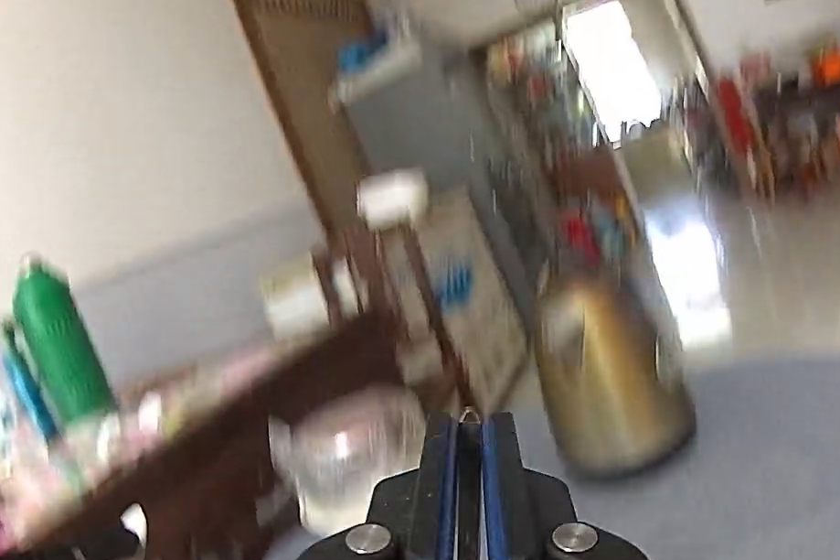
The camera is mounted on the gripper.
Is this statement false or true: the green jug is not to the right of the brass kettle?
true
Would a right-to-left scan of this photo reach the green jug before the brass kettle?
no
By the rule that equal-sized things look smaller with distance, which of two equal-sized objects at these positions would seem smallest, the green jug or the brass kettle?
the green jug
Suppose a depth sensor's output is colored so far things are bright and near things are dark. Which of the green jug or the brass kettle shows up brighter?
the green jug
